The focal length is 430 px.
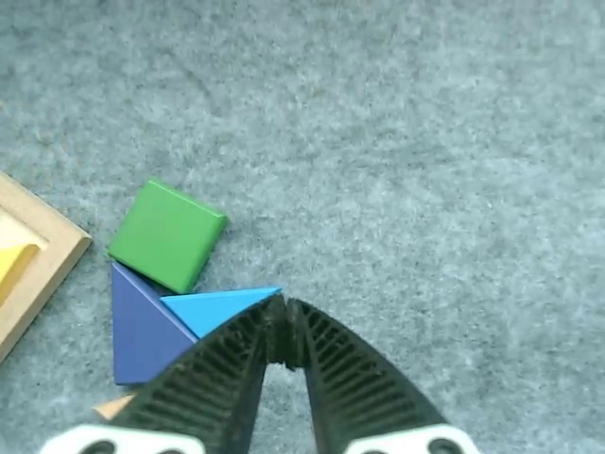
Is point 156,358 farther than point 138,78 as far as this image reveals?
No

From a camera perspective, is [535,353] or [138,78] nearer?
[535,353]

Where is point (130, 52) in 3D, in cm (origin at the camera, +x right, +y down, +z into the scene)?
(-8.0, -7.7, 18.8)

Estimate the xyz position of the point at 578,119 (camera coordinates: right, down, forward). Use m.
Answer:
(0.108, -0.044, 0.175)

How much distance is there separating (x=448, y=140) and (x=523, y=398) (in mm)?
104

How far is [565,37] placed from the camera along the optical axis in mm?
181

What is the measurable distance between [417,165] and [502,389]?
9.2 cm

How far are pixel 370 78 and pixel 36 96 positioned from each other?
0.145m

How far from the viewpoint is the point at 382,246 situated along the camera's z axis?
0.555 feet

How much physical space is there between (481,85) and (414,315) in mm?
100

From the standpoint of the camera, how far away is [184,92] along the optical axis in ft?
0.604

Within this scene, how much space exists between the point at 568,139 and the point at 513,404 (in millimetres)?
107

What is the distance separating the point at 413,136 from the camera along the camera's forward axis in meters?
0.178

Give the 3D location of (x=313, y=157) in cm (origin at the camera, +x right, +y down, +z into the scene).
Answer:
(0.0, -2.9, 17.8)

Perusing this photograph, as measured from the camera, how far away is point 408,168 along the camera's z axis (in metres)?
0.176

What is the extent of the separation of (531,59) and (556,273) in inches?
3.54

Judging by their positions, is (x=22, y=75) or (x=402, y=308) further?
(x=22, y=75)

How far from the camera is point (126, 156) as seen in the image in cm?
18.1

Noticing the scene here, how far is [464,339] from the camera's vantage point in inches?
6.41

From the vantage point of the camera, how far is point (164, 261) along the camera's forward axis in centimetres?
16.5

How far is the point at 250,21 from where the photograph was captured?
0.615 ft
